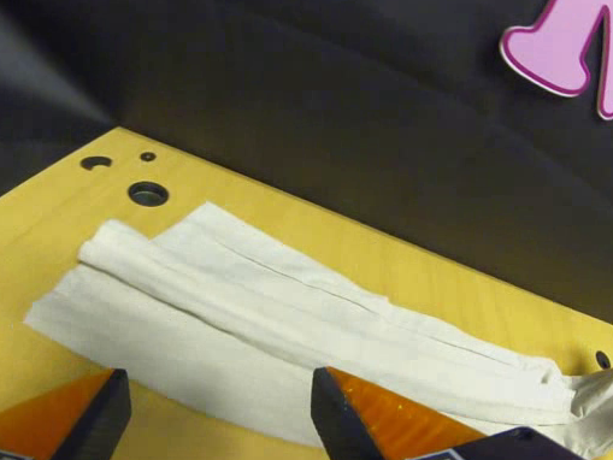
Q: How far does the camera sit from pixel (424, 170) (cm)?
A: The camera is 47.0 cm from pixel (424, 170).
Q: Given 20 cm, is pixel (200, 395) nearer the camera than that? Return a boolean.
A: False
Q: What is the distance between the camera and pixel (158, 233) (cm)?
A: Its depth is about 42.2 cm.
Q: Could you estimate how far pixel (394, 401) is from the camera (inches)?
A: Around 4.6 in.
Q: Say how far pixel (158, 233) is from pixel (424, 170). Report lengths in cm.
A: approx 33.8 cm
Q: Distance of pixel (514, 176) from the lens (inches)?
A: Maybe 17.2 in.
